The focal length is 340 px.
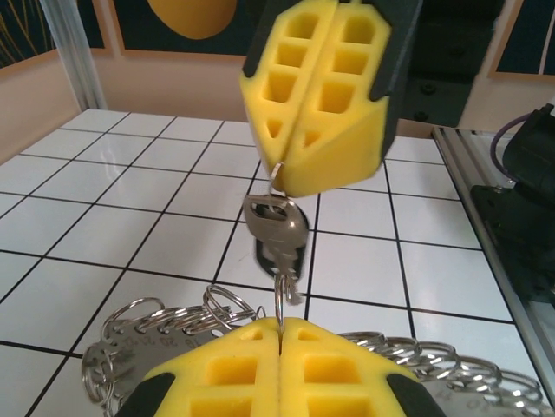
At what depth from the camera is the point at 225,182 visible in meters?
0.511

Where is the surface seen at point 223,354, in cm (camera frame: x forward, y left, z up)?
(7.2, 1.1, -3.0)

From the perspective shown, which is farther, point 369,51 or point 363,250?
point 363,250

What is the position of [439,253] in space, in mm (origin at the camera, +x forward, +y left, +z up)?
(401, -192, -50)

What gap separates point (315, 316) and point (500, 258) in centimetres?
23.5

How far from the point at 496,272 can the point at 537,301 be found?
0.145ft

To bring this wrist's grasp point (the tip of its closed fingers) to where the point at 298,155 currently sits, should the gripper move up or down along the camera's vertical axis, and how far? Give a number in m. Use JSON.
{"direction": "up", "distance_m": 0.051}

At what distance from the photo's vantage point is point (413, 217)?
1.481 feet

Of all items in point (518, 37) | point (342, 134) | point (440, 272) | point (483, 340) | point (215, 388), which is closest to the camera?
point (215, 388)

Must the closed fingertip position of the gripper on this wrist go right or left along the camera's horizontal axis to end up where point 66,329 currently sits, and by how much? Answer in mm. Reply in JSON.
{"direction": "left", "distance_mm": 196}

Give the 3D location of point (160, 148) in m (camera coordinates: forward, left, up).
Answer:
(0.587, 0.197, 0.107)

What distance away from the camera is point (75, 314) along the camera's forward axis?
1.075 feet

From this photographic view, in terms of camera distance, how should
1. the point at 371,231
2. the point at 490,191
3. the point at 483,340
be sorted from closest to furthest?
the point at 483,340 < the point at 371,231 < the point at 490,191

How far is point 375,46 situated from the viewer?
0.349 feet

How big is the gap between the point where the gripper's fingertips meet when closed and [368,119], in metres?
0.067

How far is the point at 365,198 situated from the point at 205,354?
1.434 feet

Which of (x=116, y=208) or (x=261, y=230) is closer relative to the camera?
(x=261, y=230)

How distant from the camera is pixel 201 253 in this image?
39.5cm

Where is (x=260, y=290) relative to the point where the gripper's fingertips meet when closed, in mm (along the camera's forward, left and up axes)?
(261, 17, -48)

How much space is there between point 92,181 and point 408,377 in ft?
1.769

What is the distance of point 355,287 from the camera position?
1.179 ft

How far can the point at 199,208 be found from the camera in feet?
1.506

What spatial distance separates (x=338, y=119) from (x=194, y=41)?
65.4cm

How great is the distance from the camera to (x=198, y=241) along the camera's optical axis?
0.410 m

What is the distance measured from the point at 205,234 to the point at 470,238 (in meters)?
0.326

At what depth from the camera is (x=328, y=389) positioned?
0.060 m
